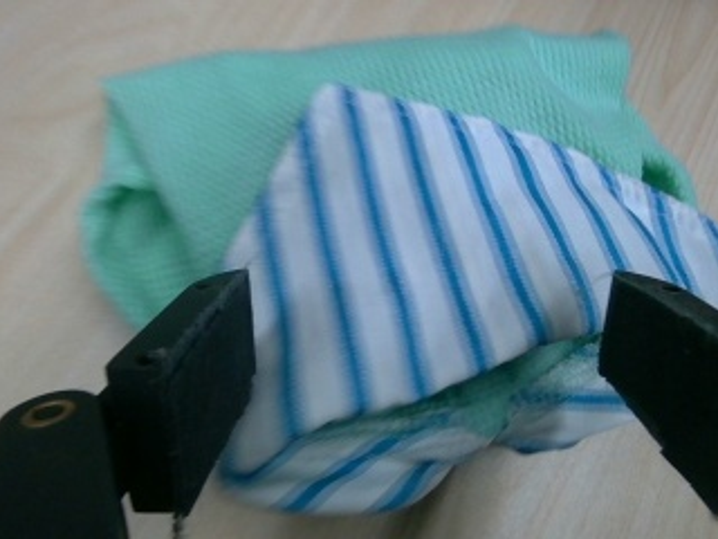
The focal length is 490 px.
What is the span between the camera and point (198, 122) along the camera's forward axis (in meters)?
0.146

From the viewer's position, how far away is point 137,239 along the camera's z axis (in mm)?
143

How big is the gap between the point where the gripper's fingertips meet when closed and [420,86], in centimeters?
5.4

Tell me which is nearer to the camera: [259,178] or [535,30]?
[259,178]

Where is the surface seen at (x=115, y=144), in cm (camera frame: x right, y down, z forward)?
(-7.3, -3.7, 14.9)

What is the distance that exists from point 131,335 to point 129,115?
0.214 feet

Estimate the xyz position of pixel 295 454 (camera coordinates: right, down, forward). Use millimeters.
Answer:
(-12, 35, 93)

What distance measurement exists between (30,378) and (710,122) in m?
0.238

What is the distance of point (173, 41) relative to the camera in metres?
0.173

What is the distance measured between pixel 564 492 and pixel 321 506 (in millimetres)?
74

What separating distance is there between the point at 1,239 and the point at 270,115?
0.282 feet

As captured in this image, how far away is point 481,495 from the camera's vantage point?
0.130 m

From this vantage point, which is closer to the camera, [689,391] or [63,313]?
[689,391]

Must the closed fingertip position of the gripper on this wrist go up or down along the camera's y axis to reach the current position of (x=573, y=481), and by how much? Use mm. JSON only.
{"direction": "down", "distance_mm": 52}

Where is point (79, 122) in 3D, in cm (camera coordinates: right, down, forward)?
(-8.9, -4.7, 16.0)

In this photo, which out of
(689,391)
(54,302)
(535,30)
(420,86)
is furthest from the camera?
(535,30)

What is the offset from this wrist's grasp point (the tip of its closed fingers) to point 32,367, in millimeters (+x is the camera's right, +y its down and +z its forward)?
(-104, 19, 22)

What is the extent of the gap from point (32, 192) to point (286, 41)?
0.096m

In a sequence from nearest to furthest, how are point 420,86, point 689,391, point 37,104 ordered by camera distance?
point 689,391 < point 420,86 < point 37,104

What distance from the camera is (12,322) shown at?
0.456 feet

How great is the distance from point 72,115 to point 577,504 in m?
0.193

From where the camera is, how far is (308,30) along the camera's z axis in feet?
0.582

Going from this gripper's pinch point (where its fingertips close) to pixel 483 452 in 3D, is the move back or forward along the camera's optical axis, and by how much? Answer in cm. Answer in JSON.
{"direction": "forward", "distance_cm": 2.1}

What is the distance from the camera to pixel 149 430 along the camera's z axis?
65 millimetres

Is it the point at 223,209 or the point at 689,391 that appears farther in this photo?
the point at 223,209

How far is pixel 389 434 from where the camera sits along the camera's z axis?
0.093 m

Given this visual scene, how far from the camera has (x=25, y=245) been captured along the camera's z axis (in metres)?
0.146
